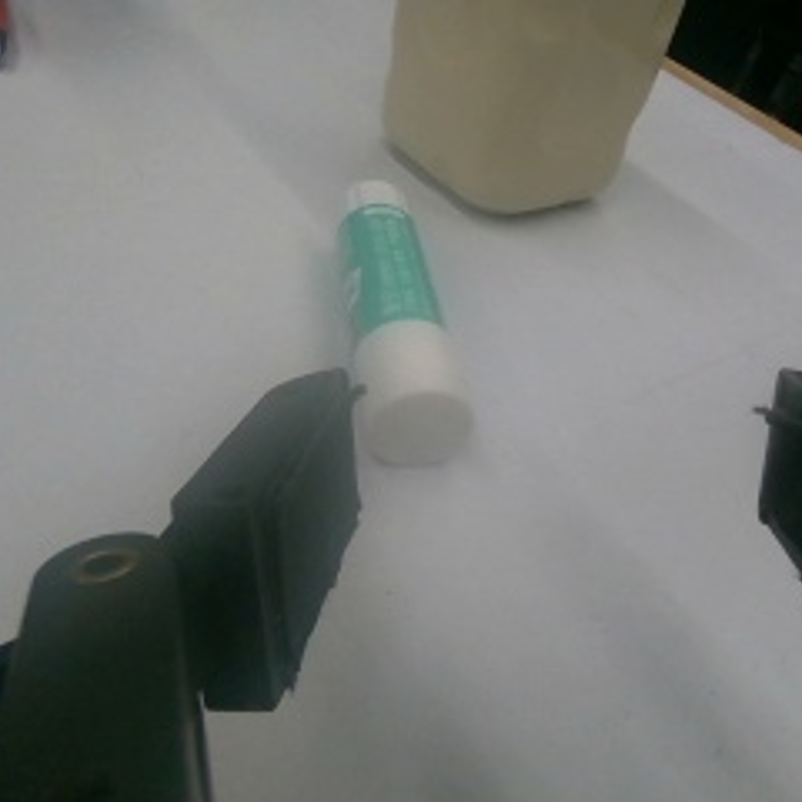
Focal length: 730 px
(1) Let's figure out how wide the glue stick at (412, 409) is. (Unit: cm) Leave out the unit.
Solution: 2.2
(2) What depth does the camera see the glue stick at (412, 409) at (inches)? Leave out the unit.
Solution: 6.4
